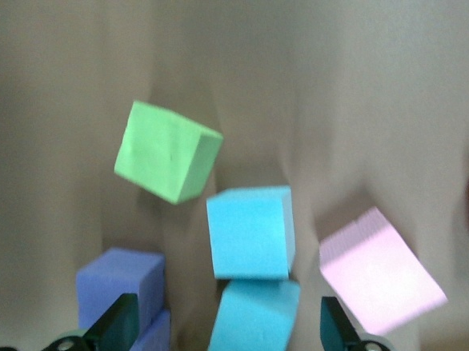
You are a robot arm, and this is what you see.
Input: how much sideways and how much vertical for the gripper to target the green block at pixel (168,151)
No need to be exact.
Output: Left by 2 inches; up by 4 inches
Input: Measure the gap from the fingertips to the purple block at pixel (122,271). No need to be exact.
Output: About 6 inches
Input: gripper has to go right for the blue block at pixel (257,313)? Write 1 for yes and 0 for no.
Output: 1
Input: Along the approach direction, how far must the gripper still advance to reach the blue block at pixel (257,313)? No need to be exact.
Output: About 3 inches
